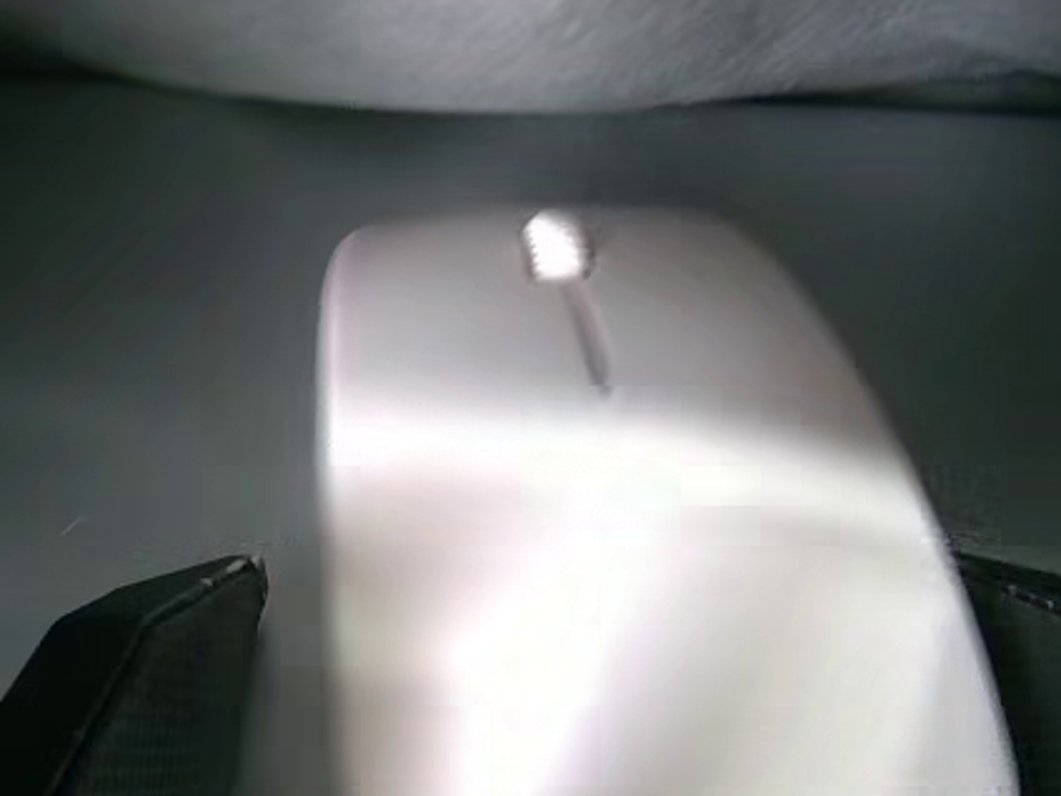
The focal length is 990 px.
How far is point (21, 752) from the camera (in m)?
0.063
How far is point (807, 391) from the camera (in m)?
0.097
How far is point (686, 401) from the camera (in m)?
0.094
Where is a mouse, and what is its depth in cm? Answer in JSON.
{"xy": [679, 769], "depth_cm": 7.6}
